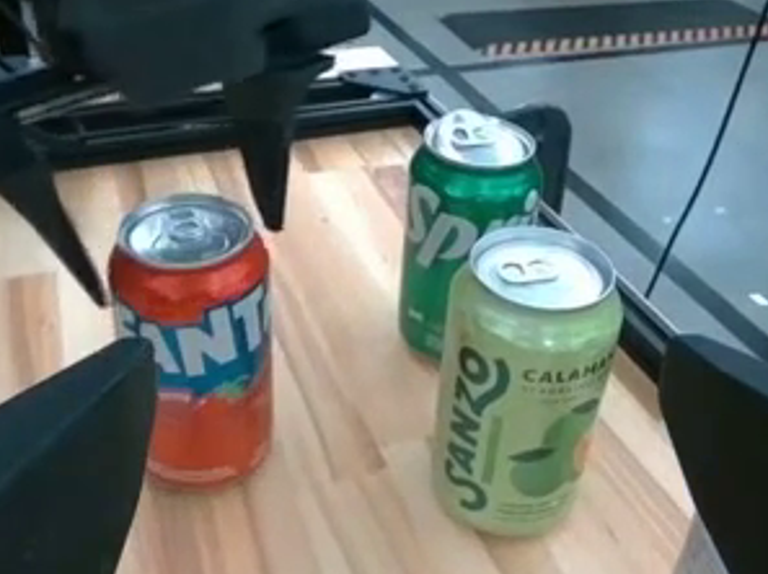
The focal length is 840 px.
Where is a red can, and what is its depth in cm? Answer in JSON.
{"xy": [187, 257], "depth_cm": 32.3}
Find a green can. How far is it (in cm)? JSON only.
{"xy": [533, 296], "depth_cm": 30.3}
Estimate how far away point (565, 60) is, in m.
3.072
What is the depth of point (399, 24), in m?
3.351
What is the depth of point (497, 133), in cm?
40.6
